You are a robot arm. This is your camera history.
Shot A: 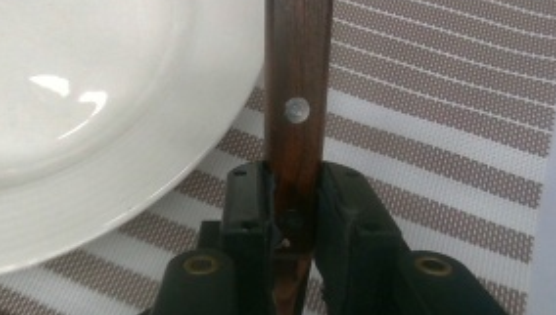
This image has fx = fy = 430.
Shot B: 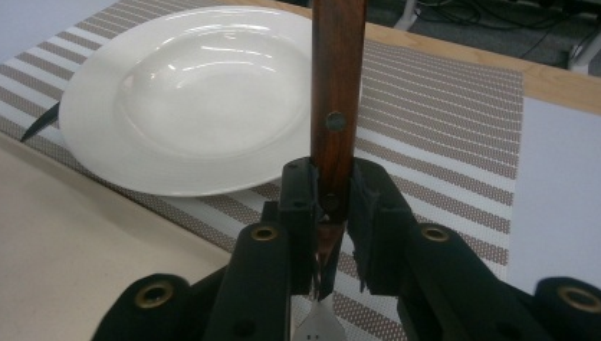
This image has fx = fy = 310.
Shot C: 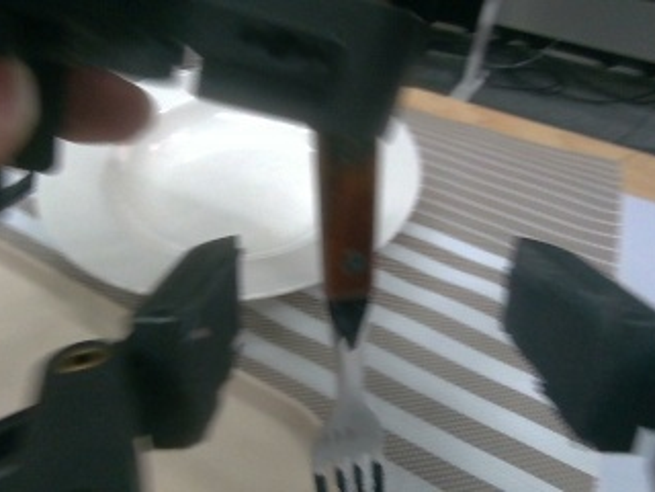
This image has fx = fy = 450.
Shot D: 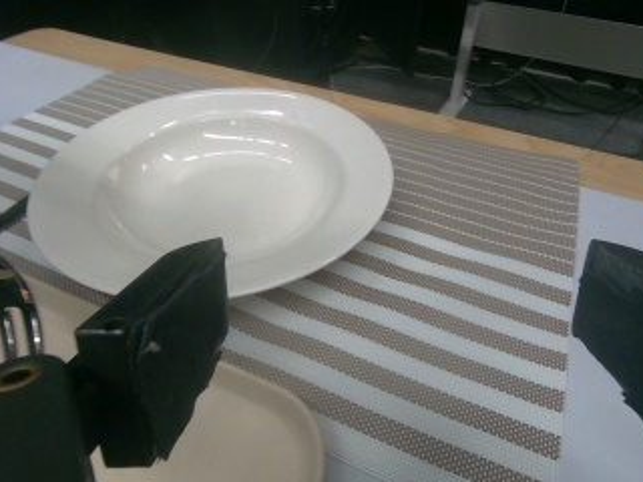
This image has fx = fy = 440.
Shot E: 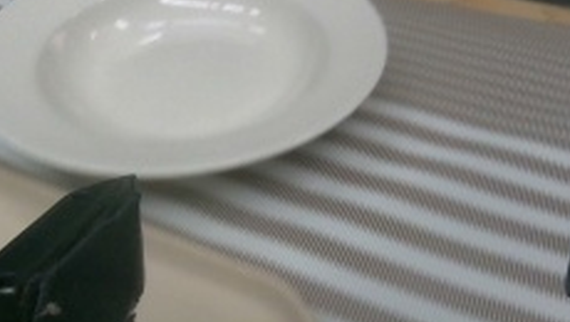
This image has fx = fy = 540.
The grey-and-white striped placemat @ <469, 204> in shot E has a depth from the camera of 244 mm.
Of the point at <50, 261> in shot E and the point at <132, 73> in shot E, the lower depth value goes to the point at <50, 261> in shot E.
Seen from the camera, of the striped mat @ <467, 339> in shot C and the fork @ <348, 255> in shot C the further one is the striped mat.
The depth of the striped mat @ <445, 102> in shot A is 186 mm.
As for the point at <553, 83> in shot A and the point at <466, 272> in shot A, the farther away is the point at <553, 83> in shot A.
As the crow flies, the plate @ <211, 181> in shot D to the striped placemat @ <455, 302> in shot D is 183 mm.
